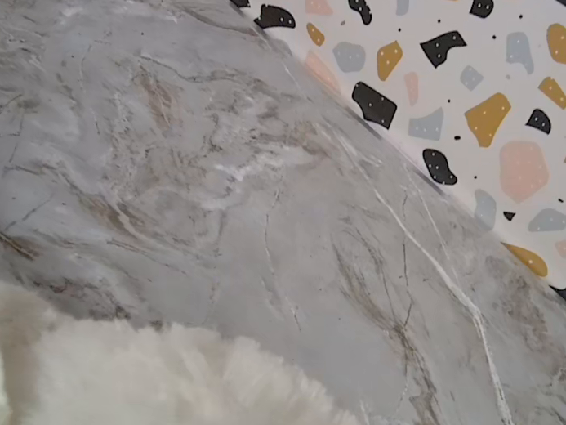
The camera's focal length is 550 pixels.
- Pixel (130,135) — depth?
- 43.9 cm.
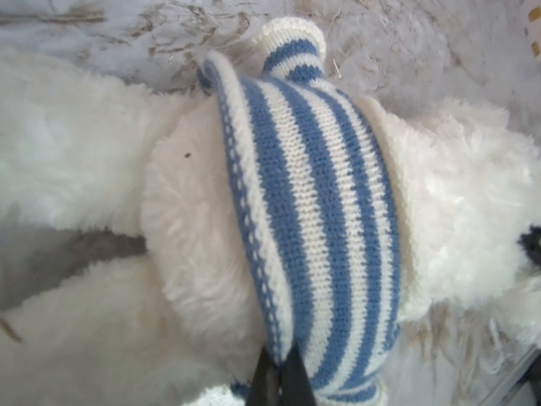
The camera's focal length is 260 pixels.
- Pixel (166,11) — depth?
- 18.1 cm.
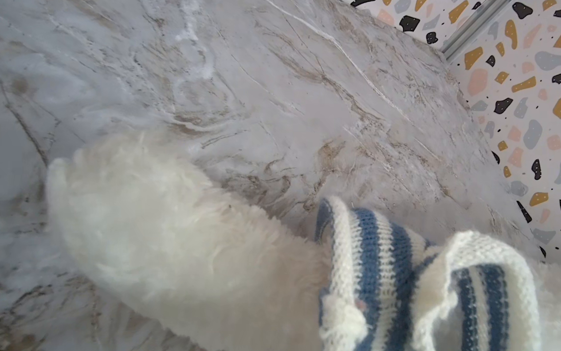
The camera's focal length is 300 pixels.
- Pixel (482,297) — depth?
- 10.0 cm.
